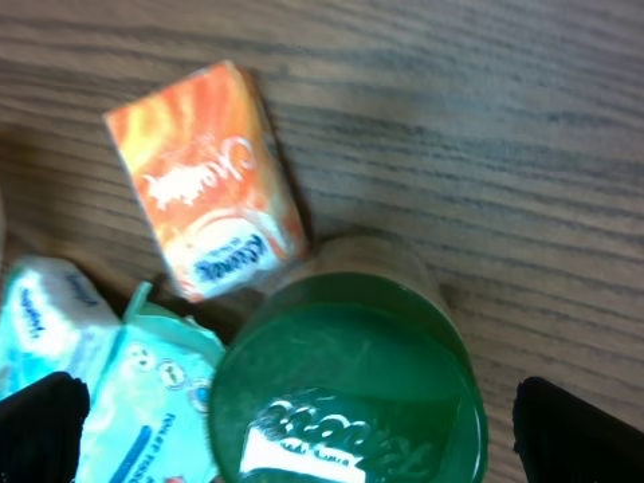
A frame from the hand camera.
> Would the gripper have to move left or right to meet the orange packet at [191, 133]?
left
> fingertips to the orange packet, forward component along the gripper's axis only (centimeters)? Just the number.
7.9
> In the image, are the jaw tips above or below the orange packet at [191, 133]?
below
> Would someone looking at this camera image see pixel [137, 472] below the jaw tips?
yes
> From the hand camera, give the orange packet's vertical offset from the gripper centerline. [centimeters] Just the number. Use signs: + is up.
4.2
